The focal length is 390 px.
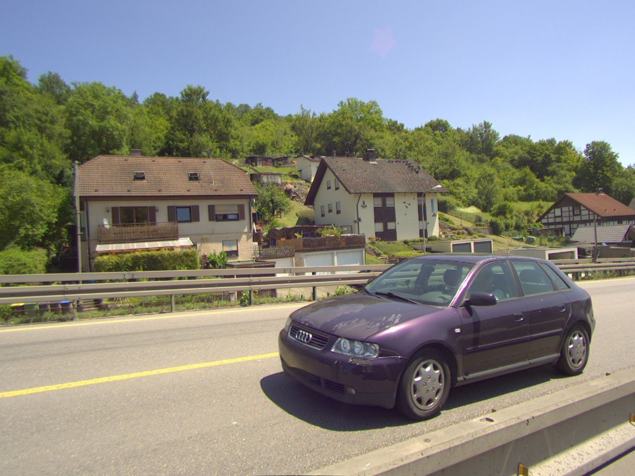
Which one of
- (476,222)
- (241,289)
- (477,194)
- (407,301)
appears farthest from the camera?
(477,194)

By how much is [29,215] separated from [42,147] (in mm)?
21749

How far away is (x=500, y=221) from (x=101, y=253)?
54865mm

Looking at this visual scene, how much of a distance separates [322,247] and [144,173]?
1541cm

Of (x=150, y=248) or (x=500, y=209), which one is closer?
(x=150, y=248)

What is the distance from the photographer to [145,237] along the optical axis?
88.7 ft

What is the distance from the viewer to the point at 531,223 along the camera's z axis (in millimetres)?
65252

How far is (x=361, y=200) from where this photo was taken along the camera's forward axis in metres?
44.5

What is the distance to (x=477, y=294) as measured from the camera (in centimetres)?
448

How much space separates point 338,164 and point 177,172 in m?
21.0

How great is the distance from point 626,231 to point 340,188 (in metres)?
40.9

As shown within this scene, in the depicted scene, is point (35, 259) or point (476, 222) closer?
point (35, 259)

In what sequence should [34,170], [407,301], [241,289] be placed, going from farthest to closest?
[34,170]
[241,289]
[407,301]

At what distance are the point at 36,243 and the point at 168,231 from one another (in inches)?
380

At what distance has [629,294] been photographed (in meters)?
12.0

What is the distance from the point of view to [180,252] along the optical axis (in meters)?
25.4

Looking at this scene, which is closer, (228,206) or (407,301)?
(407,301)

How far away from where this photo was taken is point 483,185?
253 ft

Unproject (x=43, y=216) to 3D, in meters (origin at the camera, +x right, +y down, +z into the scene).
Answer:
(-19.66, -1.46, 27.29)

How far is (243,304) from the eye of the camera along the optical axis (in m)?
9.52

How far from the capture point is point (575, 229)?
57347mm

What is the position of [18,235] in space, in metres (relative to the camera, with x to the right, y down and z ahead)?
(-19.99, -0.17, 25.31)

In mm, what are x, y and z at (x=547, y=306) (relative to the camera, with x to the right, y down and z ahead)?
(2567, 731, 4462)
